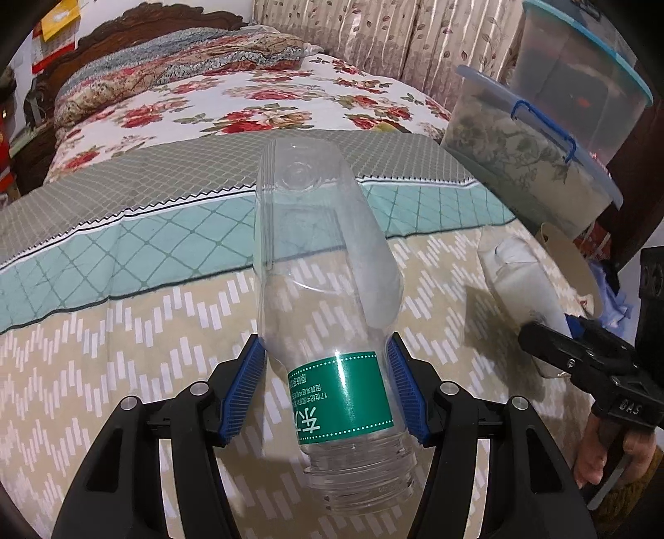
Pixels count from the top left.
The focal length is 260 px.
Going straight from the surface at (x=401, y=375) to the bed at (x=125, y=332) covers 148 mm.
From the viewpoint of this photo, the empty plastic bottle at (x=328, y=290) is 93 mm away.
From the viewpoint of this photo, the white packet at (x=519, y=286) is 106 mm away.
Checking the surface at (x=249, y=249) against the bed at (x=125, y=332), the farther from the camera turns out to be the surface at (x=249, y=249).
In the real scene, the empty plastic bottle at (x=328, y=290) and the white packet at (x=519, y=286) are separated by 102 mm, point to point.
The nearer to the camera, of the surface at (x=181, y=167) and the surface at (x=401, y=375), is the surface at (x=401, y=375).
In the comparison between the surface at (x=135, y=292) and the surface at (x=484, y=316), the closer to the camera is the surface at (x=135, y=292).
